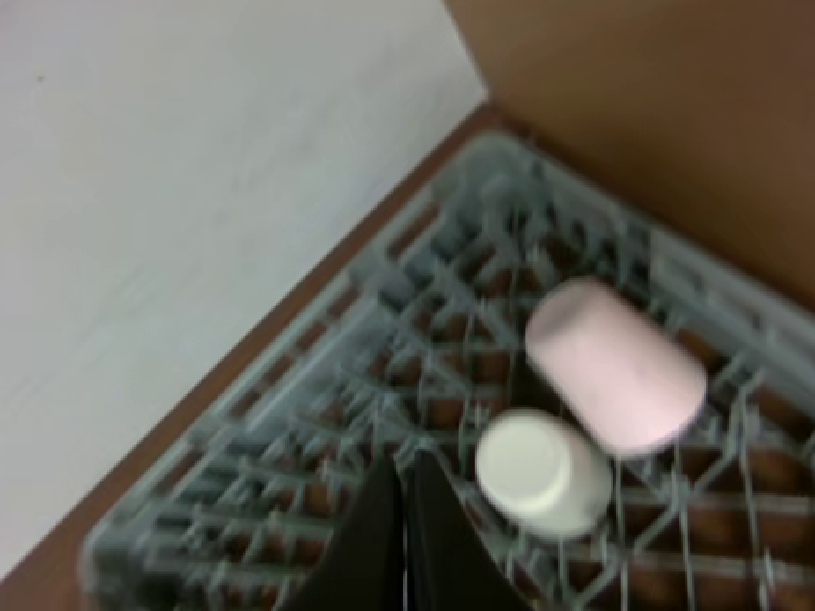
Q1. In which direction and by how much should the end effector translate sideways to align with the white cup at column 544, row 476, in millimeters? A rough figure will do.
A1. right by 86

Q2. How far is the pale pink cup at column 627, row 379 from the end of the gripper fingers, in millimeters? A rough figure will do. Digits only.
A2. 251

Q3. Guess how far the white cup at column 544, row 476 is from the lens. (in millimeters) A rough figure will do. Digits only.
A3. 328

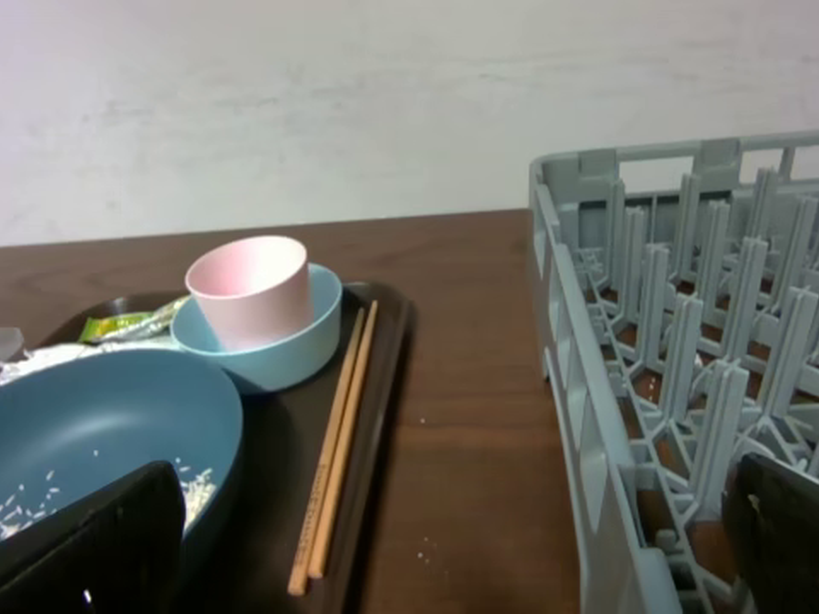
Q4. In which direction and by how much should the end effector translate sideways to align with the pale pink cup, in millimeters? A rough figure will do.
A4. left by 141

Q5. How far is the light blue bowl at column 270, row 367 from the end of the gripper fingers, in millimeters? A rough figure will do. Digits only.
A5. 290

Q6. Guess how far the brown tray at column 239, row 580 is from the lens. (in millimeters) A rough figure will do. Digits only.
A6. 264

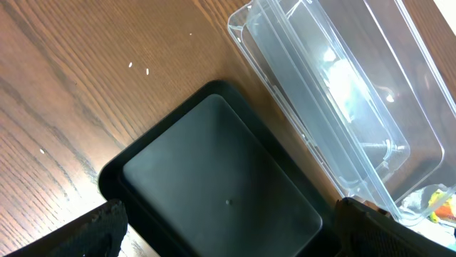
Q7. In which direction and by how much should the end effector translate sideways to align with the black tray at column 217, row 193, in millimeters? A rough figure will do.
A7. left by 15

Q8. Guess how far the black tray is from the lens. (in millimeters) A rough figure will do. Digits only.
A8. 302

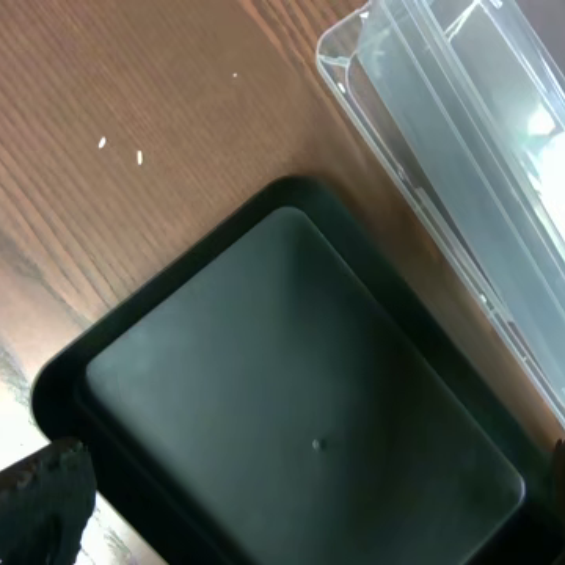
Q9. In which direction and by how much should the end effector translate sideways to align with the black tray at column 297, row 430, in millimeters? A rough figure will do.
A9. left by 13

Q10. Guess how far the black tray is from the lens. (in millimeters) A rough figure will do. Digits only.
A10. 302

